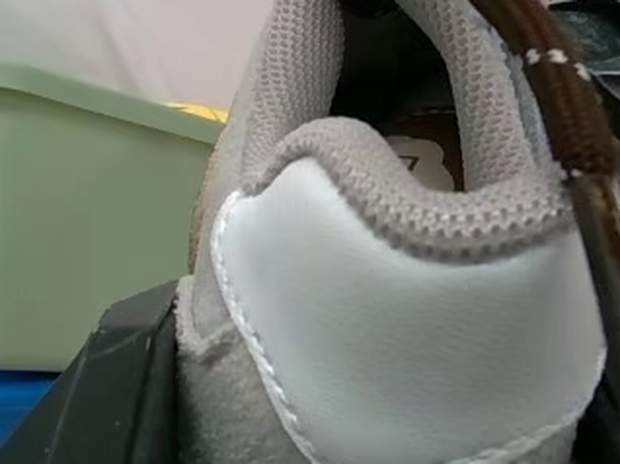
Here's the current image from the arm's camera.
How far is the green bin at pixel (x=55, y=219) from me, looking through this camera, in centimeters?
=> 40.0 centimeters
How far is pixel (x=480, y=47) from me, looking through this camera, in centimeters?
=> 7.6 centimeters
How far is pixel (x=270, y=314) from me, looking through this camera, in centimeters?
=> 7.1 centimeters
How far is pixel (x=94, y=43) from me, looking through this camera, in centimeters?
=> 58.0 centimeters
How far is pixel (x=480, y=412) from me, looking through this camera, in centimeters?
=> 6.6 centimeters
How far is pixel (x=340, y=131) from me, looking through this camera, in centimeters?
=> 7.2 centimeters
